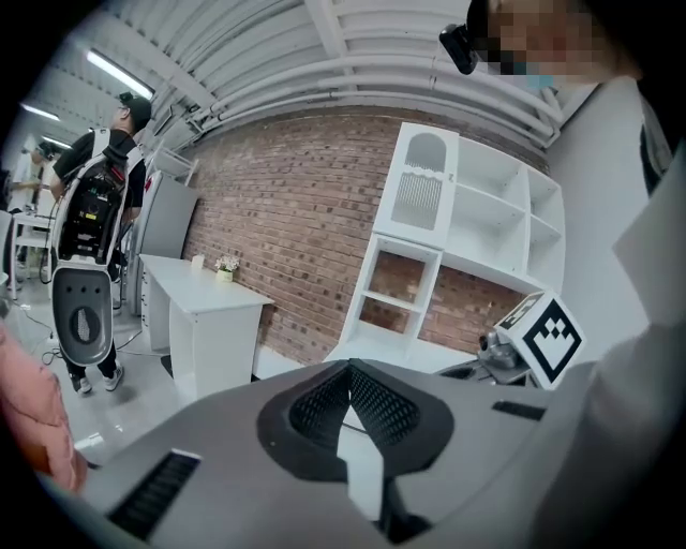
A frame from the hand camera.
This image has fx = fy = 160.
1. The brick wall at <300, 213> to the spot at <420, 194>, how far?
81.0 centimeters
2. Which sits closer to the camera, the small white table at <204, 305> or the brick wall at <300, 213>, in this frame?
The small white table
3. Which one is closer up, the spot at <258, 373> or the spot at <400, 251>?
The spot at <400, 251>
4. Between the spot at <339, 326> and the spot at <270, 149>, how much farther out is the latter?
24.4 centimeters
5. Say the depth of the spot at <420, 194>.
60.0 centimeters
